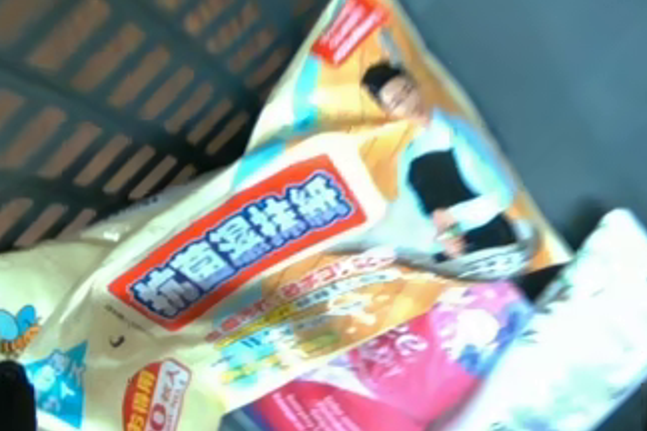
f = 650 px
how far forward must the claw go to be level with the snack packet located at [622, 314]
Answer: 0.155 meters
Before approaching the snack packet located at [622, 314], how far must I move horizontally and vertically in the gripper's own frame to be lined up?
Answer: Right: 0.130 meters and down: 0.108 meters
